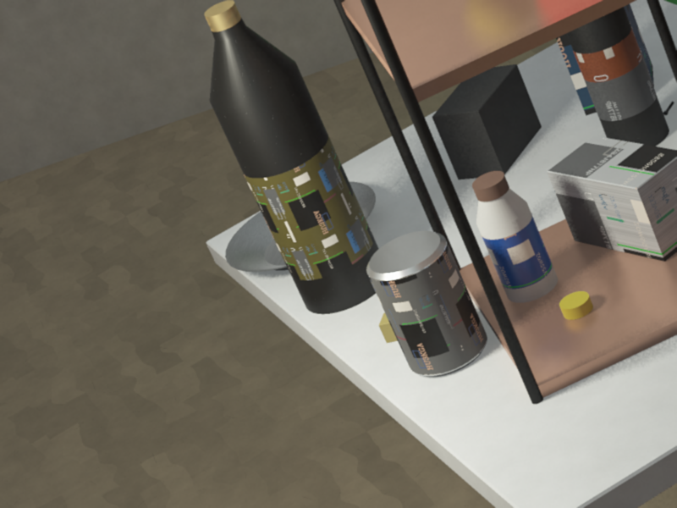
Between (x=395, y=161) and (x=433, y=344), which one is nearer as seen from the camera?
(x=433, y=344)

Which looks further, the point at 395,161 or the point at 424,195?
the point at 395,161

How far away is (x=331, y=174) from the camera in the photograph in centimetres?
210.6

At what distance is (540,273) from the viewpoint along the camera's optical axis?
199.0cm

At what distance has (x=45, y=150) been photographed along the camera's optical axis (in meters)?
5.213

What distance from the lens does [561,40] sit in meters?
2.274

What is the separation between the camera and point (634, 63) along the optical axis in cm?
215.8

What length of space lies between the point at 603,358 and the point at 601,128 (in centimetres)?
45.7

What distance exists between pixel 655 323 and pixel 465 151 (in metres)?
0.444

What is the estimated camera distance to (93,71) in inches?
201.15

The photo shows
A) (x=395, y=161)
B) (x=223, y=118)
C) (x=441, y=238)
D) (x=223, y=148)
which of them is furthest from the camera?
(x=223, y=148)

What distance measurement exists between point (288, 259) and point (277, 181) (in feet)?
0.297

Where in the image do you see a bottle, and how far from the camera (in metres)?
(289, 165), 2.082 metres

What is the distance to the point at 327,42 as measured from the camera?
5036 millimetres

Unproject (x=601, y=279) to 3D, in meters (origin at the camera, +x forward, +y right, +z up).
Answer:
(1.982, 0.231, -0.023)

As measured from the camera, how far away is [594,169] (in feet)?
6.542

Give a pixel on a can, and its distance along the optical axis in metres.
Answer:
(427, 303), 1.933 metres

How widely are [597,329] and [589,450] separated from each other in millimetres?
160

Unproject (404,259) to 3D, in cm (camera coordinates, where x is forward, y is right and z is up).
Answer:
(193.9, 5.7, -0.5)
